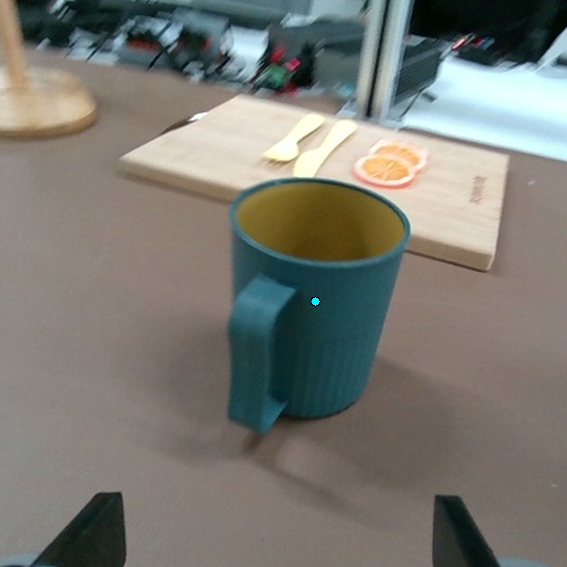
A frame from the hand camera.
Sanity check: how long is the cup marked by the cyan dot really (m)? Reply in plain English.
That's around 0.121m.
